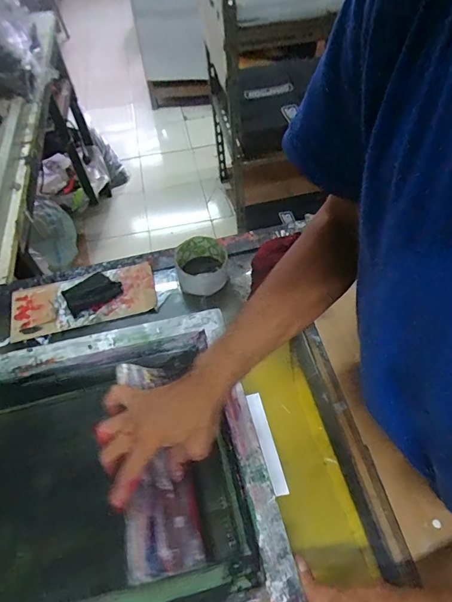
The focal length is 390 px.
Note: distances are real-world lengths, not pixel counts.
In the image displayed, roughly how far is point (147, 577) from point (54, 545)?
0.446 ft

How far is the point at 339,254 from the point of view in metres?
0.40

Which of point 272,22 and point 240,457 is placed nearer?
point 240,457

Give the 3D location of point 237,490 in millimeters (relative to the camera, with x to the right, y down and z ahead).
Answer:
(13, 214, 436)

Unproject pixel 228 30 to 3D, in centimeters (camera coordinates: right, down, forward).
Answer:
(0.7, -71.6, 102.0)

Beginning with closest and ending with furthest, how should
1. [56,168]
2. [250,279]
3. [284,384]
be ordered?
[284,384], [250,279], [56,168]

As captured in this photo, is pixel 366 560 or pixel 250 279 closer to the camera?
pixel 366 560

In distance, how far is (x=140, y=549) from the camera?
0.35 m

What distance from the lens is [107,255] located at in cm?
174.9

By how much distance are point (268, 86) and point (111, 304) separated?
3.940ft

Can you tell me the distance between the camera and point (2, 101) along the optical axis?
0.89 m

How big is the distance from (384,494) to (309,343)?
0.20 metres

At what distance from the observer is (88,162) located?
149.0cm

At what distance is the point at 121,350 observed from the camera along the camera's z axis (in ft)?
1.68

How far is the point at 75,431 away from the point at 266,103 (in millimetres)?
1256

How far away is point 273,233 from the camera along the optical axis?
65.5 cm

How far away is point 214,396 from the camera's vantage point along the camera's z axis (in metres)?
0.39

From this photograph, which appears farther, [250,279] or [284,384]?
[250,279]

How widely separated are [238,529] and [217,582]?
51 mm

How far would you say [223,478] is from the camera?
444 millimetres

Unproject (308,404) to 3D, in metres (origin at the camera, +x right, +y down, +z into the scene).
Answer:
(0.116, 0.144, 0.540)

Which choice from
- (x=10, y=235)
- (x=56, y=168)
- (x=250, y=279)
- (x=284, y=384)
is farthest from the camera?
(x=56, y=168)

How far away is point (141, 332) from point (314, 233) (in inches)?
10.09
